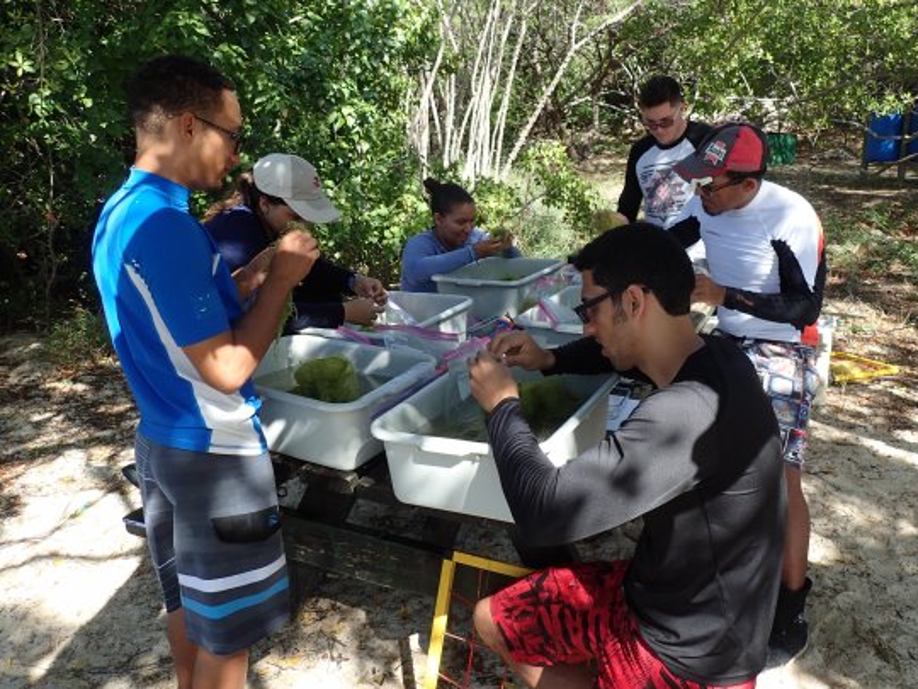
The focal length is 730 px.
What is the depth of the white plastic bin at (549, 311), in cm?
291.2
